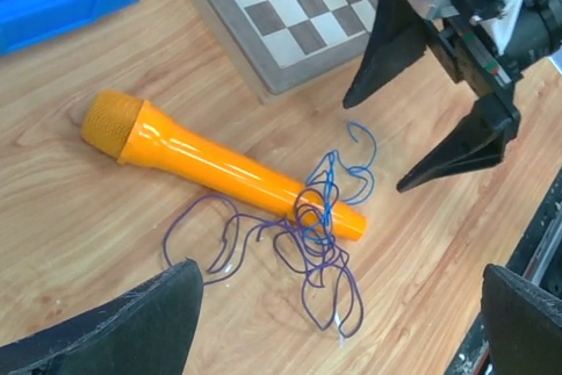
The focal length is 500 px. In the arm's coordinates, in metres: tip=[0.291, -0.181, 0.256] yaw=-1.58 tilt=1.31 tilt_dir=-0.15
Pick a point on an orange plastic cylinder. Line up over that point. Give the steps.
Orange plastic cylinder: pixel (165, 148)
Going straight down, the gripper lands at: (172, 353)
Offset right in the picture ≈ -0.031 m
Offset up in the picture ≈ 0.135 m
Picture right, in the arm's axes = (cos(yaw), sin(yaw)) = (cos(-1.58), sin(-1.58)) = (-0.009, -1.000)
Picture up, in the arm's axes = (-sin(yaw), cos(yaw)) = (1.000, -0.009)
Move = offset right * picture right + offset up * picture up = -0.031 * (-0.009, -1.000) + 0.135 * (1.000, -0.009) = (0.135, 0.030) m
Goal = tip + move = (0.291, -0.181) + (0.135, 0.030) = (0.426, -0.151) m
Length of the move = sqrt(0.135^2 + 0.030^2) = 0.138 m
Lined up before moving (within 0.02 m)? 0.138 >= 0.02, so no
